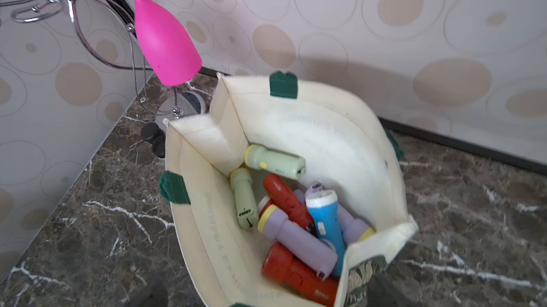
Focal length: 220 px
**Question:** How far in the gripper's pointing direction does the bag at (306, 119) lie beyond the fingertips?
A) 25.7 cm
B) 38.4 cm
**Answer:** A

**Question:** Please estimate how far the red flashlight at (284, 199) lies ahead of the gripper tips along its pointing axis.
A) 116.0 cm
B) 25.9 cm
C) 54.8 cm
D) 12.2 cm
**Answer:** B

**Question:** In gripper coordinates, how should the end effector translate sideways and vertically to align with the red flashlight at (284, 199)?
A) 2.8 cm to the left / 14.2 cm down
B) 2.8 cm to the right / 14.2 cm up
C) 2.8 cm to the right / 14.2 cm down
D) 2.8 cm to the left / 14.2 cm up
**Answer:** C

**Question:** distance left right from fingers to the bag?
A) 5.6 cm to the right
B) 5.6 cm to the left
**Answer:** A

